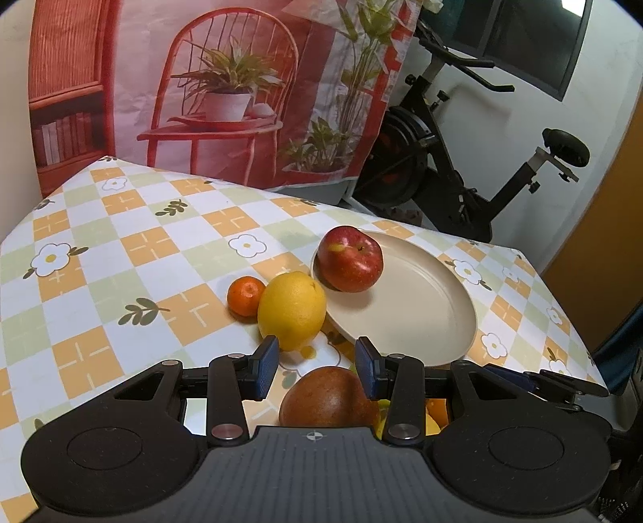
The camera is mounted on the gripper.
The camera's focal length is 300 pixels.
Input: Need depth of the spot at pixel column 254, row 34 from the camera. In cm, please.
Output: 59.5 cm
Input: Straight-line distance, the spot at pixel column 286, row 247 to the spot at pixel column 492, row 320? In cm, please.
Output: 28.9 cm
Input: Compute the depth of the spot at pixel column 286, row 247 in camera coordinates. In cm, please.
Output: 35.6 cm
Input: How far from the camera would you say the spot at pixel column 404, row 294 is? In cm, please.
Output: 33.9 cm
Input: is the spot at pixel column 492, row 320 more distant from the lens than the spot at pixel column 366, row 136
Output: no
